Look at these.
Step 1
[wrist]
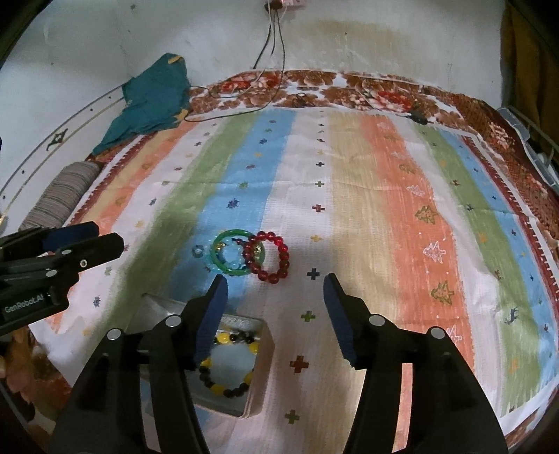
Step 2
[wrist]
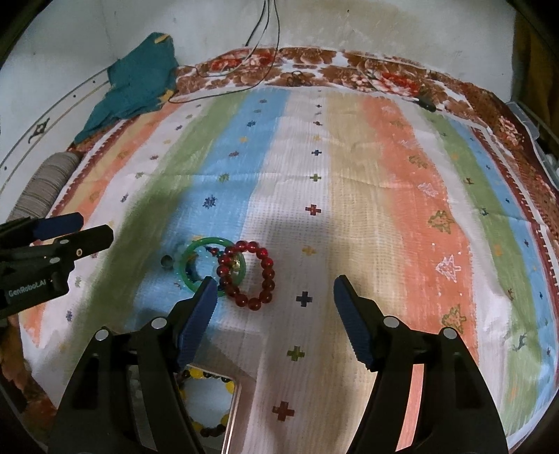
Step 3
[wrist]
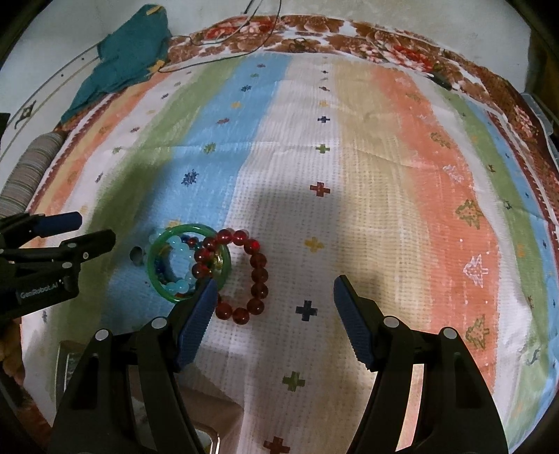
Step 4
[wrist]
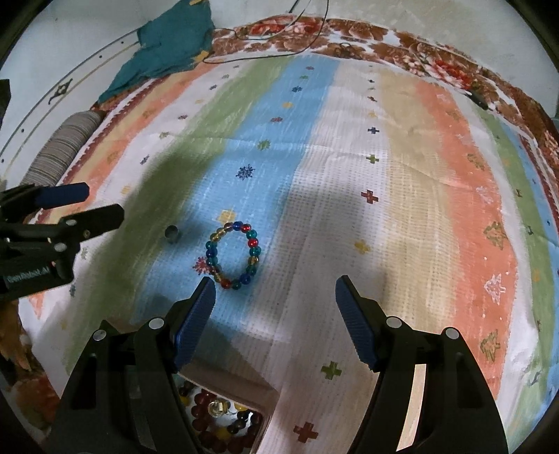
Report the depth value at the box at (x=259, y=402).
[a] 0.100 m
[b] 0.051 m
a
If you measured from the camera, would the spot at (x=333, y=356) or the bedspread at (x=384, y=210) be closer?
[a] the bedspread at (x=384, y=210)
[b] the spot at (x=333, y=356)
b
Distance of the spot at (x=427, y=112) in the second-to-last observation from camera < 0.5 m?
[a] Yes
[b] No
a
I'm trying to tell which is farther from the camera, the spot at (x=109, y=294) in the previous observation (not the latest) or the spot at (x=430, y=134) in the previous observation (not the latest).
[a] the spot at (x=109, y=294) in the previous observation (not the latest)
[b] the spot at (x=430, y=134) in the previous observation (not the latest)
b
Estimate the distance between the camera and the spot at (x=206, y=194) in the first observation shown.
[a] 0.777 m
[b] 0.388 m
b
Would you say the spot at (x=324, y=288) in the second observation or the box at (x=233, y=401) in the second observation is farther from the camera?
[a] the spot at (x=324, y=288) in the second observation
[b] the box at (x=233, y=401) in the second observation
a
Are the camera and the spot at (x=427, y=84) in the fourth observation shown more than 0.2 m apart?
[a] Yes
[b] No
a
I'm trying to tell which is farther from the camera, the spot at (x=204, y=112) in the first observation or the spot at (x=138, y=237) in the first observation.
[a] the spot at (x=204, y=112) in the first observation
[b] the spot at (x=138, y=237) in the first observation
a
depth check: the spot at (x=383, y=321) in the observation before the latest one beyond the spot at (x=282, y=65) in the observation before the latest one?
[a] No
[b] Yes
a
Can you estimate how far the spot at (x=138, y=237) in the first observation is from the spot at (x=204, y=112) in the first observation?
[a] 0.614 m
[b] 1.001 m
a
